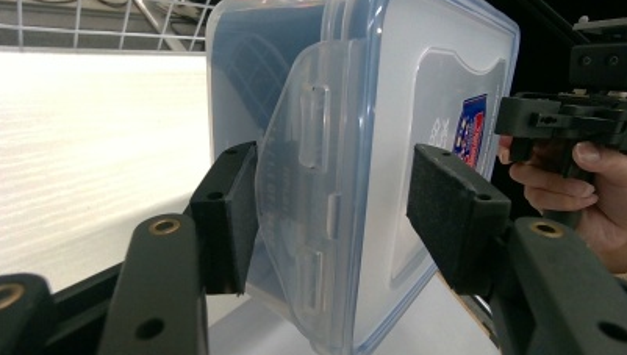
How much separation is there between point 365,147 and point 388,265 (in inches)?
2.50

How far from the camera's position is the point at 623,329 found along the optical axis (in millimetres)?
49

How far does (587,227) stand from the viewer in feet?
0.955

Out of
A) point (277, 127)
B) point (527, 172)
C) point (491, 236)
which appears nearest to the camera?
point (491, 236)

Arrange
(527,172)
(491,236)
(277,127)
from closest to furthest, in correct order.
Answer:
1. (491,236)
2. (277,127)
3. (527,172)

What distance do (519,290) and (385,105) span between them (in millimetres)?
63

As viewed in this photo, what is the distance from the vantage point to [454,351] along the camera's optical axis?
49.5cm

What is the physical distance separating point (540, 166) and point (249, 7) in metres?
0.280

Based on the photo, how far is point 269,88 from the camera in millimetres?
114

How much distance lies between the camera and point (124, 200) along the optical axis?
0.346 meters

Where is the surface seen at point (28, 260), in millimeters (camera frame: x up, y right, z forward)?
(-69, -236, 277)

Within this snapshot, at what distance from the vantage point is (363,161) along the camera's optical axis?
0.312 feet

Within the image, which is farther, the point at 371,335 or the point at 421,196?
the point at 371,335

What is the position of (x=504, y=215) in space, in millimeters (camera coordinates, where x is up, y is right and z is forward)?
(-9, 43, 77)

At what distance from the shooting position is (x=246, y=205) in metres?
0.091

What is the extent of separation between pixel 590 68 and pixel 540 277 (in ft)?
0.940

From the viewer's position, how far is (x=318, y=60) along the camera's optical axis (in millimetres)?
95

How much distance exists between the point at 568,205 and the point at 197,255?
1.007ft

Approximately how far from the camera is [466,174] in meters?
0.087

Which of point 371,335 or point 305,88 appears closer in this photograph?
point 305,88

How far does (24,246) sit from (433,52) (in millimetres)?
342

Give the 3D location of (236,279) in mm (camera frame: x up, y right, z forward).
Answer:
(-25, -19, 82)

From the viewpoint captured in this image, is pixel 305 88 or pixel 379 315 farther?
pixel 379 315
